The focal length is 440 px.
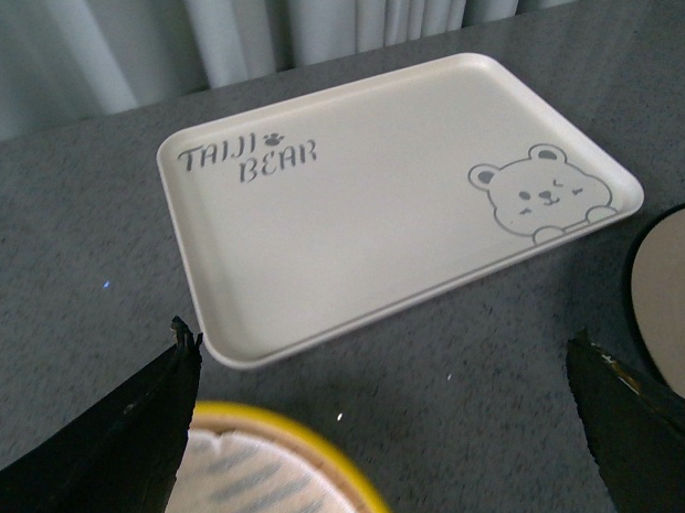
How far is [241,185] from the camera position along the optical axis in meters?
0.414

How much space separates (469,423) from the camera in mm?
276

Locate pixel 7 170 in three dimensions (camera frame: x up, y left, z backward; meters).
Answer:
(0.086, 0.335, -0.435)

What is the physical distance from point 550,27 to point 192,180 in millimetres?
512

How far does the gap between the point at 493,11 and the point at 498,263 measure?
42.6cm

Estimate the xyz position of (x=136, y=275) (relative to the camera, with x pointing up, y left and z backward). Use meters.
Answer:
(-0.015, 0.165, -0.350)

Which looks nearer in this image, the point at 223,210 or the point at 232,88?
the point at 223,210

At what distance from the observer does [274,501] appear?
0.222 m

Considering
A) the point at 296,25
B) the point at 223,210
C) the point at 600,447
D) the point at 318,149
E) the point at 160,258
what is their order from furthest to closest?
the point at 296,25 > the point at 318,149 > the point at 223,210 > the point at 160,258 > the point at 600,447

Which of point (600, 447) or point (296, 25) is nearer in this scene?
point (600, 447)

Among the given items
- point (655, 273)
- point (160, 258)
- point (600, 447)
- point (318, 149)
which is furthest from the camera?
point (318, 149)

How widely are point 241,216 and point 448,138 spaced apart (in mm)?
223

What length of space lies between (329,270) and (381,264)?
42 millimetres

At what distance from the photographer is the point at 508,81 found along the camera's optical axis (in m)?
0.499

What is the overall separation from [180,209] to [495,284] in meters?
0.273

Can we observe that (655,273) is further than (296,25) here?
No

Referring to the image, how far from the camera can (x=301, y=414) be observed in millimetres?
279

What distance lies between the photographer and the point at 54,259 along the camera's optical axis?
0.362m

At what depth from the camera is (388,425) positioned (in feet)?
0.902

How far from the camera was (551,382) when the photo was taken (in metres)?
0.293

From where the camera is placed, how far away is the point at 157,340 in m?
0.312

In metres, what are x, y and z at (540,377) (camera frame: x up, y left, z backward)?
(-0.082, -0.133, -0.295)

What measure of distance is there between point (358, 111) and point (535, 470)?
37.3 centimetres
